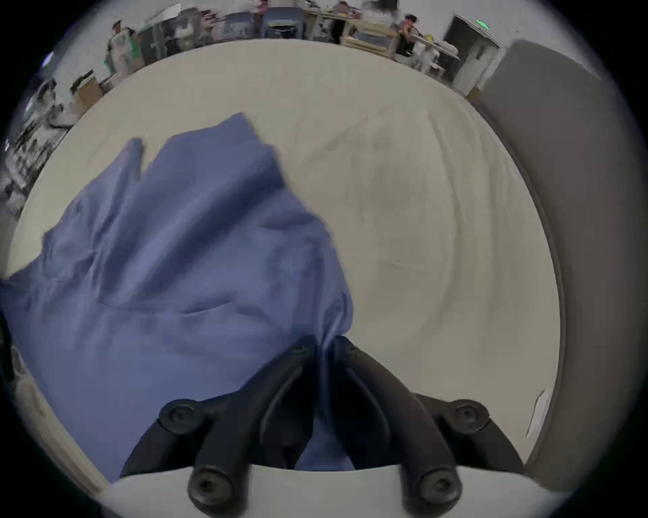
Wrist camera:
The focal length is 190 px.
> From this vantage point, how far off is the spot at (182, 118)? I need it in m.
It's about 0.140 metres away.
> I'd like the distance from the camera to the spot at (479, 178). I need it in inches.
7.3 inches, roughly.
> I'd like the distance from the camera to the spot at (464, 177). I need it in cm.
17.7 centimetres from the camera.
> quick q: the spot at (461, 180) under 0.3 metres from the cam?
yes
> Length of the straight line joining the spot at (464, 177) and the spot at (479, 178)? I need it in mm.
About 41 millimetres.
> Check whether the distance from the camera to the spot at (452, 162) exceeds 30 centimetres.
no
